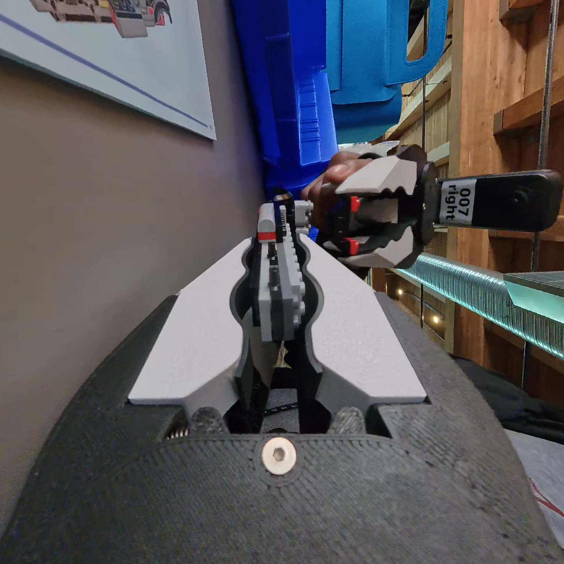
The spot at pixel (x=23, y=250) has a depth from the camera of 0.06 meters.
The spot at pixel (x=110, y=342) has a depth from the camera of 0.08 meters.
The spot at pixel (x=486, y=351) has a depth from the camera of 3.89 meters.
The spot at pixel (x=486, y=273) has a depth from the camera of 2.73 meters.
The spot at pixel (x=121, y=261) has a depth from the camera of 0.08 meters.
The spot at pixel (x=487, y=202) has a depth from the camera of 0.23 meters.
